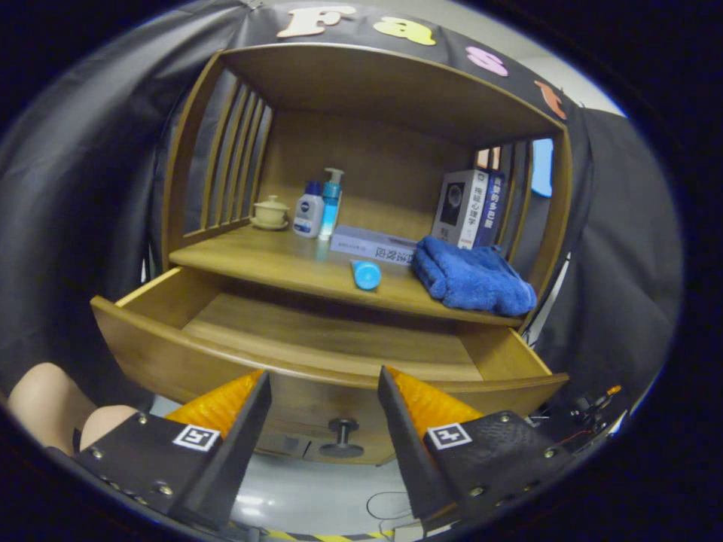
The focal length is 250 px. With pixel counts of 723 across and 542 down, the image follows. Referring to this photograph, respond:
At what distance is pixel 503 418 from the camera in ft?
0.231

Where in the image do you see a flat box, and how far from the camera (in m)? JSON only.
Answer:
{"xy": [372, 245], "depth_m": 0.465}

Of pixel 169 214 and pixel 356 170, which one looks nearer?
pixel 169 214

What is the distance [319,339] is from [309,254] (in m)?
0.160

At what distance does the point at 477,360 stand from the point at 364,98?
631mm

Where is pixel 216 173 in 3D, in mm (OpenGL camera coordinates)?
(-246, 202, -346)

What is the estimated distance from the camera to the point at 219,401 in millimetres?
88

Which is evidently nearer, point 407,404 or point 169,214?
point 407,404

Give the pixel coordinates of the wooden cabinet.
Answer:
(384, 83)

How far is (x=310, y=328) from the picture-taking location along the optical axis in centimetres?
38.4

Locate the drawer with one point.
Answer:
(203, 362)

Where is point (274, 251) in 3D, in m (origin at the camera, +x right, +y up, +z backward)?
(-0.136, 0.036, -0.371)

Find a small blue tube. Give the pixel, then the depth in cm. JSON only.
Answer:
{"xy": [366, 274], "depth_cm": 29.2}

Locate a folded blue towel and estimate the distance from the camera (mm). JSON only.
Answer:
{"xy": [470, 278], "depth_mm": 301}

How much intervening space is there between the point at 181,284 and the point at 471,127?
650 millimetres

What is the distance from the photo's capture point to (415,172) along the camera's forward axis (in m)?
0.590

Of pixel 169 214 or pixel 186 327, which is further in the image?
pixel 186 327

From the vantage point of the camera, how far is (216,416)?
7.5cm

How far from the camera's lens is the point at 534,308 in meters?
0.306

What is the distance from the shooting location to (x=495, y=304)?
306 millimetres

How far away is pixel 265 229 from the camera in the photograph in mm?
509

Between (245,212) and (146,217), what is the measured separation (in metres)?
0.380
